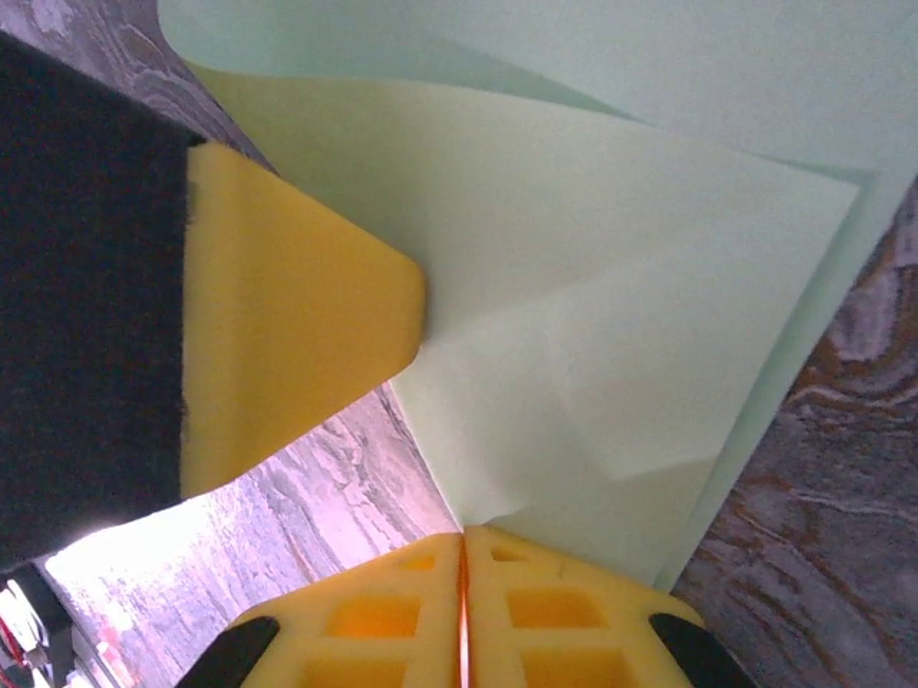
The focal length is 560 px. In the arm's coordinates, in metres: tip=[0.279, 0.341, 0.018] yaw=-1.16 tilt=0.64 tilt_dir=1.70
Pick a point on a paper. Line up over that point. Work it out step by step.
Paper: at (620, 265)
Spot straight below the gripper: (476, 548)
Gap right in the picture: about 0.023 m
Gap up in the picture: about 0.050 m
Picture right, in the arm's axes = (cos(yaw), sin(yaw)) = (cos(-1.16), sin(-1.16)) = (0.399, -0.917)
Picture up, in the arm's axes = (-sin(yaw), cos(yaw)) = (0.917, 0.399)
Move = gap right * picture right + gap up * picture up = 0.023 * (0.399, -0.917) + 0.050 * (0.917, 0.399) = (0.055, -0.001) m
Goal = tip + move = (0.279, 0.341) + (0.055, -0.001) = (0.334, 0.340) m
Length of the move = sqrt(0.055^2 + (-0.001)^2) = 0.055 m
Already lined up (within 0.02 m)? 0.055 >= 0.02, so no
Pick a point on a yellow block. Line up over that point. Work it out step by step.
Yellow block: at (304, 308)
Spot straight below the gripper: (476, 548)
Gap right in the picture: about -0.004 m
Gap up in the picture: about 0.046 m
Picture right, in the arm's axes = (cos(yaw), sin(yaw)) = (cos(-1.16), sin(-1.16)) = (0.399, -0.917)
Picture up, in the arm's axes = (-sin(yaw), cos(yaw)) = (0.917, 0.399)
Move = gap right * picture right + gap up * picture up = -0.004 * (0.399, -0.917) + 0.046 * (0.917, 0.399) = (0.041, 0.022) m
Goal = tip + move = (0.279, 0.341) + (0.041, 0.022) = (0.320, 0.363) m
Length of the move = sqrt(0.041^2 + 0.022^2) = 0.047 m
Already lined up (within 0.02 m)? 0.047 >= 0.02, so no
